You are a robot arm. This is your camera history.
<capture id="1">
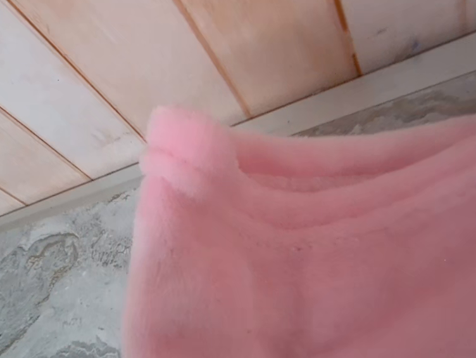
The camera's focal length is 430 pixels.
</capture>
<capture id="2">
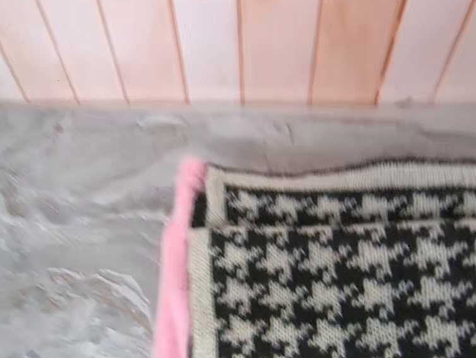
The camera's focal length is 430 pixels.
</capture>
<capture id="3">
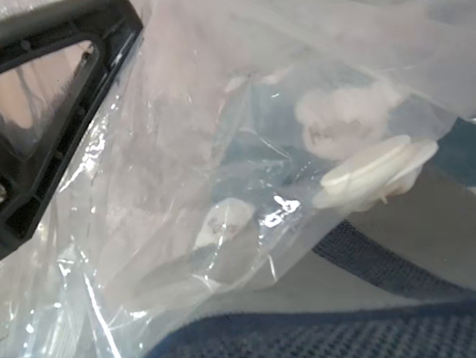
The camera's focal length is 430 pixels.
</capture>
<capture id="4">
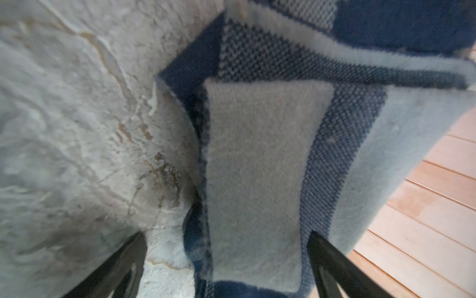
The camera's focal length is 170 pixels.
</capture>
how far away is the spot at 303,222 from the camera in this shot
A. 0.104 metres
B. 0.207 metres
A. 0.104 metres
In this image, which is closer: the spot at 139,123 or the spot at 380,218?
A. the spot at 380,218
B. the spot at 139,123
B. the spot at 139,123
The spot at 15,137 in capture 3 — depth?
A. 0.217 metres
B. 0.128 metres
B. 0.128 metres
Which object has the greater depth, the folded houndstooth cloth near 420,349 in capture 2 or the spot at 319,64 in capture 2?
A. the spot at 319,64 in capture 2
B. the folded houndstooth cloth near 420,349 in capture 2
A. the spot at 319,64 in capture 2
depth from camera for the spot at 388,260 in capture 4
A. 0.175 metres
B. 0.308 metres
B. 0.308 metres
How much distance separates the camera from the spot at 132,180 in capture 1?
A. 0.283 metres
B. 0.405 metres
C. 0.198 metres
A. 0.283 metres
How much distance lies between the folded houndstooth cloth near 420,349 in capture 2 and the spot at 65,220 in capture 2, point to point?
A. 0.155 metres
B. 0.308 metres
B. 0.308 metres
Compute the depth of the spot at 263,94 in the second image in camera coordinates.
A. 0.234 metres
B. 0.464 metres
B. 0.464 metres
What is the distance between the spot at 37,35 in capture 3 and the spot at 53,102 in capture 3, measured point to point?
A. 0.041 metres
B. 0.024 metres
B. 0.024 metres
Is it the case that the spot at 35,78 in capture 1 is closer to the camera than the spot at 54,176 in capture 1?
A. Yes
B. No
A. Yes
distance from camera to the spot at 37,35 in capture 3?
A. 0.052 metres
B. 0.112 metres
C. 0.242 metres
B. 0.112 metres
